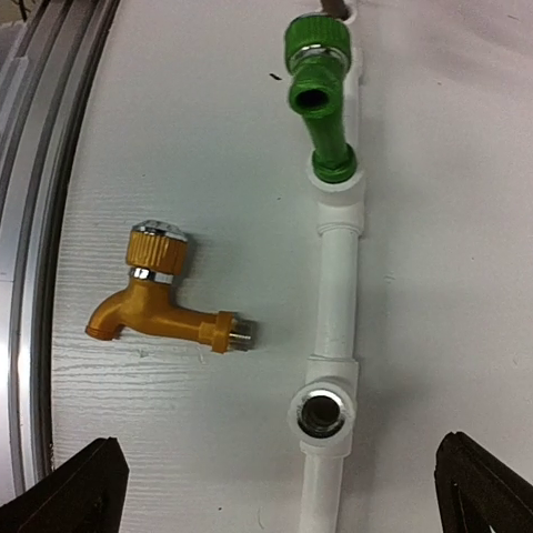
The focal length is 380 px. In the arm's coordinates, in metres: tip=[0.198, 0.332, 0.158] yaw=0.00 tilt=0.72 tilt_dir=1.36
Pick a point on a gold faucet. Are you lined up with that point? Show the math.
Gold faucet: at (143, 308)
Where the gripper would land if lowered vertically: (240, 398)
Offset right in the picture ~ -0.064 m
Offset up in the picture ~ 0.058 m
Picture right, in the arm's axes = (cos(yaw), sin(yaw)) = (cos(0.00), sin(0.00)) = (1.000, 0.000)
Picture up, in the arm's axes = (-sin(yaw), cos(yaw)) = (0.000, 1.000)
Move = offset right * picture right + offset up * picture up = -0.064 * (1.000, 0.000) + 0.058 * (0.000, 1.000) = (-0.064, 0.058) m
New position = tip + move = (0.198, 0.332) + (-0.064, 0.058) = (0.134, 0.390) m
Length of the move = sqrt((-0.064)**2 + 0.058**2) = 0.086 m
Lined up (within 0.02 m)? 0.086 >= 0.02, so no
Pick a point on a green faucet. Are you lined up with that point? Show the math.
Green faucet: at (318, 47)
Where the gripper would land if lowered vertically: (240, 398)
Offset right in the picture ~ 0.024 m
Offset up in the picture ~ 0.177 m
Picture right, in the arm's axes = (cos(yaw), sin(yaw)) = (cos(0.00), sin(0.00)) = (1.000, 0.000)
Picture up, in the arm's axes = (-sin(yaw), cos(yaw)) = (0.000, 1.000)
Move = offset right * picture right + offset up * picture up = 0.024 * (1.000, 0.000) + 0.177 * (0.000, 1.000) = (0.024, 0.177) m
New position = tip + move = (0.198, 0.332) + (0.024, 0.177) = (0.222, 0.509) m
Length of the move = sqrt(0.024**2 + 0.177**2) = 0.179 m
Lined up (within 0.02 m)? 0.179 >= 0.02, so no
